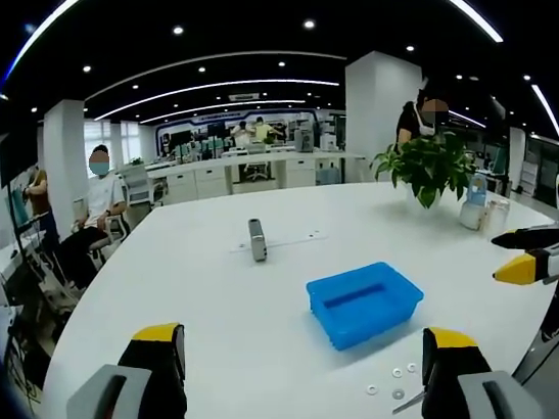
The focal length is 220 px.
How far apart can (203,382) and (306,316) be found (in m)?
0.20

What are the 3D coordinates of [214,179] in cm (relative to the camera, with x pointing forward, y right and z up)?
(244.2, -77.2, 35.6)

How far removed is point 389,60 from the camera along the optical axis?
6.691ft

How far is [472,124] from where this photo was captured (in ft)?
11.15

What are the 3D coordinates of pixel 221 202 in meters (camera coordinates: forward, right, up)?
(0.972, -0.270, 0.032)

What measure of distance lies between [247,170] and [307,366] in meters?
4.57

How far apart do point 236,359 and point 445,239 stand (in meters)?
0.64

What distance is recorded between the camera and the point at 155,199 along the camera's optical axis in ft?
7.69

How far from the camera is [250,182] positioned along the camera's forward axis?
4.38 meters

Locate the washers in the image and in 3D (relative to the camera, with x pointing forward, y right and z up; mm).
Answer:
(396,374), at (196, 151, -225)

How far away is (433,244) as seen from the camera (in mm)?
498

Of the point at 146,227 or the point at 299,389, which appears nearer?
the point at 299,389

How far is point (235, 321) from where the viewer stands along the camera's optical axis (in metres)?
0.33

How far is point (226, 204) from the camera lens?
3.095 feet

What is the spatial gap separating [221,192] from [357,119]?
214.1 centimetres

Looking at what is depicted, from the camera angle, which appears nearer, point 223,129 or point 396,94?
point 396,94

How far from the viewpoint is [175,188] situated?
2.38 metres

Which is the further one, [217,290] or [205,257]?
[205,257]
